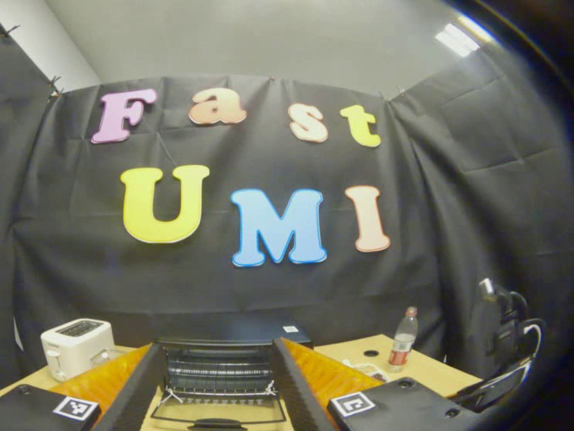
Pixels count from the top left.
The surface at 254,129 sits 104.0 centimetres from the camera.
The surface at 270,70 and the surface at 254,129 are 163.2 centimetres apart.
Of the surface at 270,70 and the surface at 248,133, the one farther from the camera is the surface at 270,70.
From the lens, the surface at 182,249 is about 80.9 centimetres away.
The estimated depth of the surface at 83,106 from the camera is 81.8 centimetres.
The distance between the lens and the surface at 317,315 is 88.0 centimetres.
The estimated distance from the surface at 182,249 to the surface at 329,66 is 236.4 centimetres.
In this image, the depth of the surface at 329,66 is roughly 204.0 centimetres.
